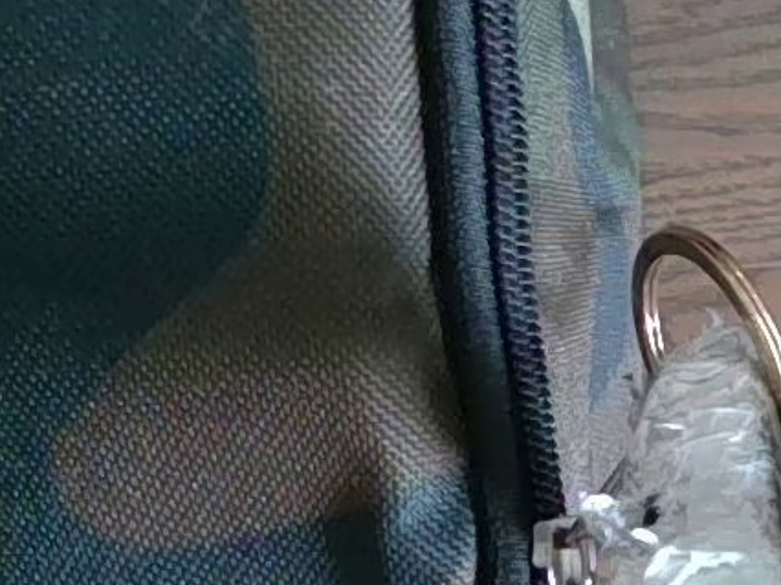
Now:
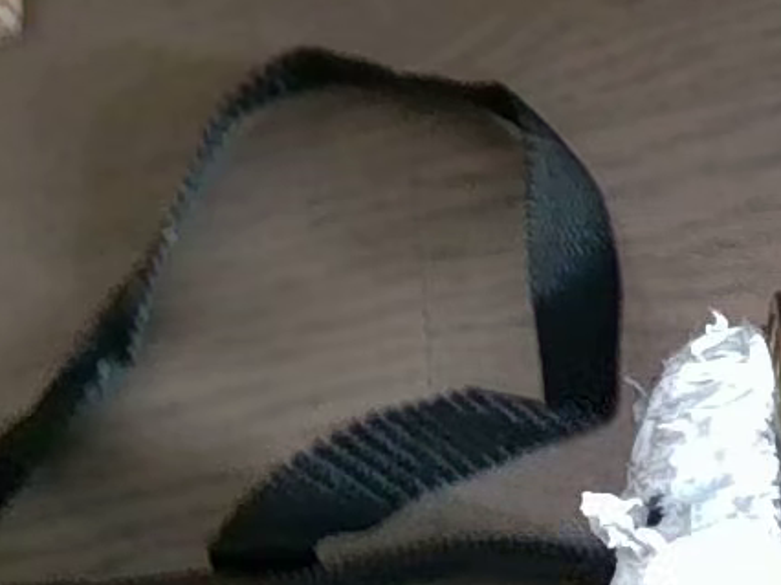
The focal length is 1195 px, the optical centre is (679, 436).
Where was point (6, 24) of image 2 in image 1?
out of view
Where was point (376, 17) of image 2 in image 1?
out of view
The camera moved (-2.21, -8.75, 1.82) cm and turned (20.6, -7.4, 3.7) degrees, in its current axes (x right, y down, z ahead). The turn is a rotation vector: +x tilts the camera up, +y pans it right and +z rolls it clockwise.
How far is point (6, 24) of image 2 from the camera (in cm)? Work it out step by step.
Same point in image 1: out of view, so can't triangulate
Depth ≈ 40.6 cm
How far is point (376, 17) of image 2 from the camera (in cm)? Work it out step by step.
Same point in image 1: out of view, so can't triangulate
Depth ≈ 41.4 cm
